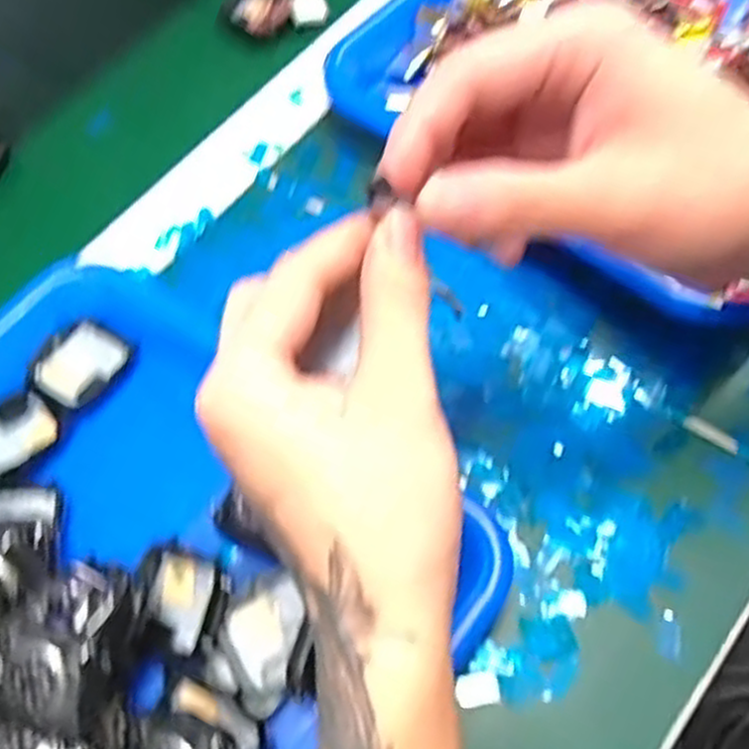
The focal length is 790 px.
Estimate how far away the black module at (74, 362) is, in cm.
36.3
